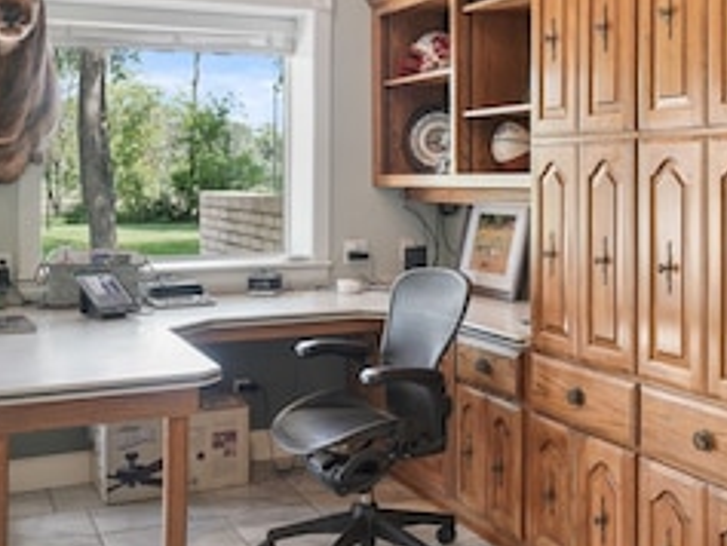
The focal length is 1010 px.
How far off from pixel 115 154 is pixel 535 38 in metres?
2.32

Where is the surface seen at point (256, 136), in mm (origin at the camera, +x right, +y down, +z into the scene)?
(-526, -700, 5141)

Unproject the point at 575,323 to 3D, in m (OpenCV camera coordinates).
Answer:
(0.69, 0.16, 3.23)

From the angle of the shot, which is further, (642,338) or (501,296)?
(501,296)

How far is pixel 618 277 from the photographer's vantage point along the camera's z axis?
302 cm

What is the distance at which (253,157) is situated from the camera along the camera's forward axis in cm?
515

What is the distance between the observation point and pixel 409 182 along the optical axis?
187 inches

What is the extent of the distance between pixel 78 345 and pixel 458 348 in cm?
137

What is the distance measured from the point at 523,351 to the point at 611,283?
554 mm

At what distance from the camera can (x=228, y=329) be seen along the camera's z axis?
13.6 ft

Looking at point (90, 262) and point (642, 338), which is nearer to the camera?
point (642, 338)

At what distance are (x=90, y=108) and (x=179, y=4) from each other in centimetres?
64

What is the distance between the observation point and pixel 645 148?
9.37 ft

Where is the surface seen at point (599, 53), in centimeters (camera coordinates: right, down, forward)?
(74, -68, 304)

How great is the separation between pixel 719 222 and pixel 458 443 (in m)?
1.71

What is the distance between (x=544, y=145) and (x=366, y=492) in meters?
1.35

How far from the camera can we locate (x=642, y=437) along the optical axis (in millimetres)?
2941

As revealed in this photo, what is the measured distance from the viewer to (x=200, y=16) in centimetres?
482

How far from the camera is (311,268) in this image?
5016 mm

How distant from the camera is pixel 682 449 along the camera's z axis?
277 centimetres
